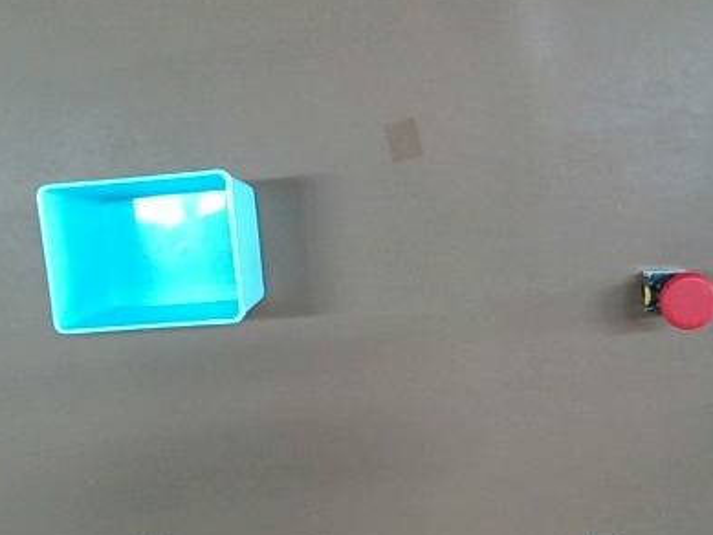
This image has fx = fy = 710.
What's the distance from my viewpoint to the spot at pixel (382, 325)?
567 millimetres.
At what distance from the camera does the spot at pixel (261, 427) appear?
592 millimetres.
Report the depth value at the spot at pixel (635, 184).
524 millimetres.
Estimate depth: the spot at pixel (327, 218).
569 millimetres.
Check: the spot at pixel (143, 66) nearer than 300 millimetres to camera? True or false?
False.
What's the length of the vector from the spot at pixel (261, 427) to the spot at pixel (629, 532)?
311 millimetres.
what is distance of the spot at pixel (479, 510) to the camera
565 millimetres.
